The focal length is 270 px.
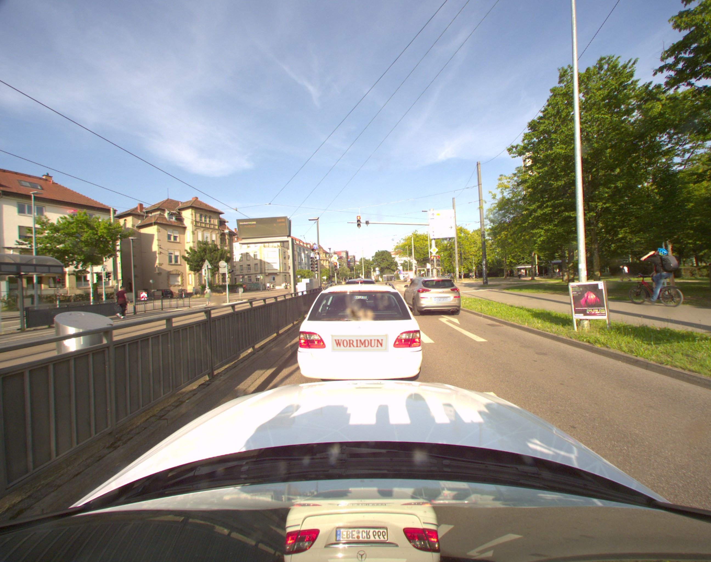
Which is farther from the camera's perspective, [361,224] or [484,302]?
[361,224]

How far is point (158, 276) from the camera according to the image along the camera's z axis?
44.0m

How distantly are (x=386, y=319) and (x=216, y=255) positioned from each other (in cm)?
4435

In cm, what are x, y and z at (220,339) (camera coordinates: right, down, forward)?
(-210, 90, 401)

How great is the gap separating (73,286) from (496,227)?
4934 centimetres

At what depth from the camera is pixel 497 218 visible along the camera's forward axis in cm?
2476

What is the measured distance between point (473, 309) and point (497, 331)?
13.7 ft

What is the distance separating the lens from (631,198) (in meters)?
14.6

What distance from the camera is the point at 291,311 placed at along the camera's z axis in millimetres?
7874

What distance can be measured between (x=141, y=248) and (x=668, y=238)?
203ft

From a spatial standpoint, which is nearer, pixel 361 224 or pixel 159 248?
pixel 361 224

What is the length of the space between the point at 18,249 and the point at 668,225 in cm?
5373

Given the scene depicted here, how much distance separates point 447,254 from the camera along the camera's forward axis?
186 ft

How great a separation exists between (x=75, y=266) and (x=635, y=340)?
44985 millimetres

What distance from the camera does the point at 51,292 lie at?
3171cm

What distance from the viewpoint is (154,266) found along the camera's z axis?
44.2 m

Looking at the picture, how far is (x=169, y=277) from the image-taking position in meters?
45.6

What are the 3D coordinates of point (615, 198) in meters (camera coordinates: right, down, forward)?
(12.36, -3.88, 12.90)

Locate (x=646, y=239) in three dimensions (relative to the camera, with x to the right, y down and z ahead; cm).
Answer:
(1211, -166, 1127)

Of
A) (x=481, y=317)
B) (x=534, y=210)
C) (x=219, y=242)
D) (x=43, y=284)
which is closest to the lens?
(x=481, y=317)

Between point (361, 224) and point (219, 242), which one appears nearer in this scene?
point (361, 224)

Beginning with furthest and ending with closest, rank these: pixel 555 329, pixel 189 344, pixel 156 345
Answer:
pixel 555 329, pixel 189 344, pixel 156 345

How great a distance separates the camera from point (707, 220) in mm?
8083
